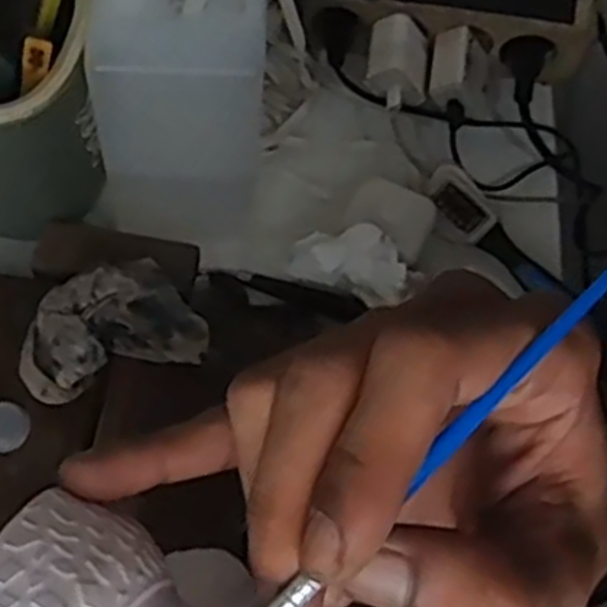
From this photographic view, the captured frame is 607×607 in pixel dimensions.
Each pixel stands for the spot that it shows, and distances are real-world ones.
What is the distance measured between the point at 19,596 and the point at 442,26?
1.729 feet

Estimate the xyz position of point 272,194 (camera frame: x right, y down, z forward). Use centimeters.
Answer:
(-2.1, -7.2, 60.2)

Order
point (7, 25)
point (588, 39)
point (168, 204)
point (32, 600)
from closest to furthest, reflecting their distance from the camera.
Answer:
point (32, 600), point (7, 25), point (168, 204), point (588, 39)

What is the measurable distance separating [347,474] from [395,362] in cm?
2.4

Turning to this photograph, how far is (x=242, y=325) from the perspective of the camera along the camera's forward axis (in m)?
0.543

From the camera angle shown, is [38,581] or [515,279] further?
[515,279]

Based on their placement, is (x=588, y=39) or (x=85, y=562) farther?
(x=588, y=39)

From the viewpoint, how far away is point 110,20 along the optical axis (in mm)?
417

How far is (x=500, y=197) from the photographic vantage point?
62.0cm

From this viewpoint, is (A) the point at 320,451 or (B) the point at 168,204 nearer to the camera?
(A) the point at 320,451

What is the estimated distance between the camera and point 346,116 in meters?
0.638

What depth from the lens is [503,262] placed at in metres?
0.592

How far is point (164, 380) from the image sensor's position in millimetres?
505

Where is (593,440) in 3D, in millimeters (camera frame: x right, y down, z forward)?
(68, 32, 222)

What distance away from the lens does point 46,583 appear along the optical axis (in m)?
0.182

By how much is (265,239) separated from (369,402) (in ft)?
1.337

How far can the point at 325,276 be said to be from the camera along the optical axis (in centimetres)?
55.2

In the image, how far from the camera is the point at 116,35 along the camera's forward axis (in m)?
0.420

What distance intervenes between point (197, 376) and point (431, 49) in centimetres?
28.6

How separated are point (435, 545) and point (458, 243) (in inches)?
16.76

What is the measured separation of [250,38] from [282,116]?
200mm

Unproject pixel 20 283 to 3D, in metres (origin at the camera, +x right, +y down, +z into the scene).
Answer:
(-0.165, -0.011, 0.528)

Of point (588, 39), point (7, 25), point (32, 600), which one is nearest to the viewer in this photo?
point (32, 600)
